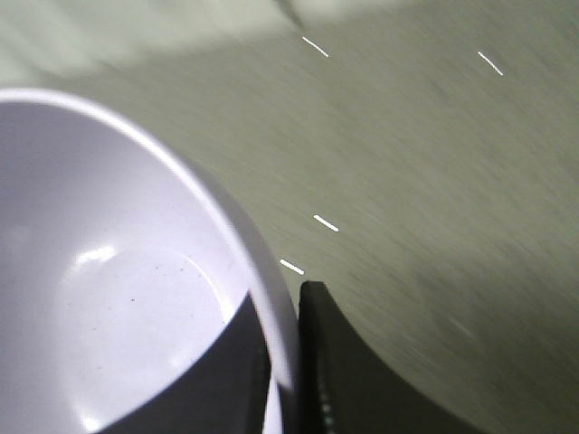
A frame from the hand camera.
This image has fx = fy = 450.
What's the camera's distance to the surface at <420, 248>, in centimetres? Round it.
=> 38
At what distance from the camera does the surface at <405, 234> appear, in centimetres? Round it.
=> 39
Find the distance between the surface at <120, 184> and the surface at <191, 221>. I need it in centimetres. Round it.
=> 3
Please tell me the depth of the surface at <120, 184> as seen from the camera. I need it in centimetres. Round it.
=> 15
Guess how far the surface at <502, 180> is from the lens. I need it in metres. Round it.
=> 0.38
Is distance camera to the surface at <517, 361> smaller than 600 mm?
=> yes
